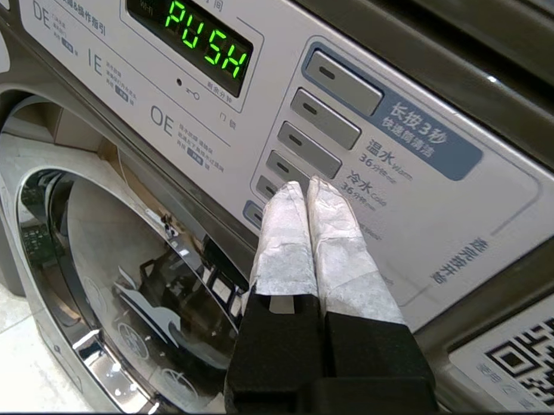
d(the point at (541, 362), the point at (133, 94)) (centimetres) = 20.9
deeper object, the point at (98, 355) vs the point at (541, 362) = point at (98, 355)
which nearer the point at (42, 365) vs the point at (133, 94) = point at (133, 94)
